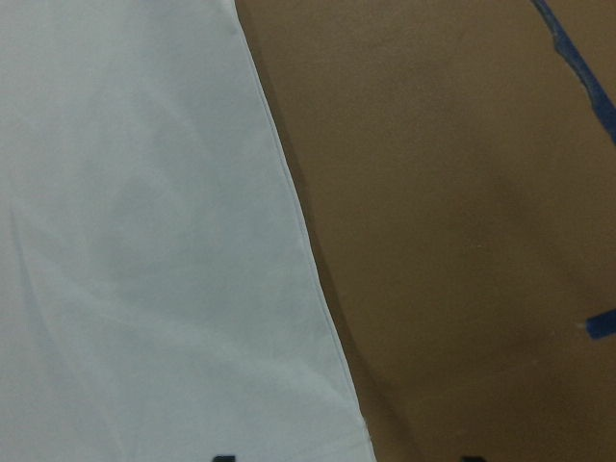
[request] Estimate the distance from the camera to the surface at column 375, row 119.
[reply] 10.4 inches.
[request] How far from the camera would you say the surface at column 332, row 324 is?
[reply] 9.6 inches.
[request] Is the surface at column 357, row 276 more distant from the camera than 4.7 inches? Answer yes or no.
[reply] Yes.
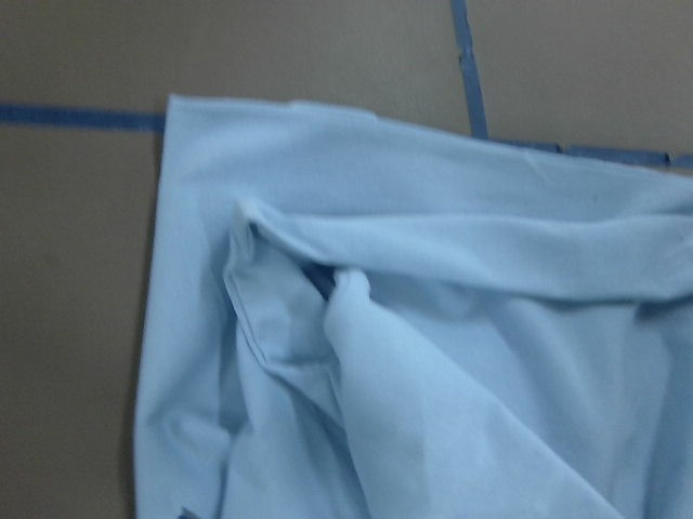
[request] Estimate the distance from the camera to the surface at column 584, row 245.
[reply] 10.4 inches.
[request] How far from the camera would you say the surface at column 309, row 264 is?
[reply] 8.9 inches.
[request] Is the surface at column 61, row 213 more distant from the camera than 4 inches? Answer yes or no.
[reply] Yes.
